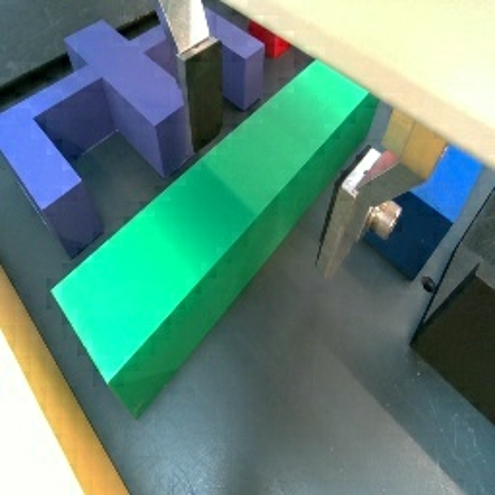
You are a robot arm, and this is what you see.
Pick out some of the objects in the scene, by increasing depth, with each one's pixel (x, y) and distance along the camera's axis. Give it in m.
yellow block: [78, 441], 0.088 m
yellow block: [414, 144], 0.093 m
green rectangular block: [140, 304], 0.108 m
blue block: [430, 209], 0.135 m
purple E-shaped block: [39, 136], 0.156 m
purple E-shaped block: [145, 103], 0.171 m
blue block: [116, 84], 0.179 m
red block: [275, 45], 0.247 m

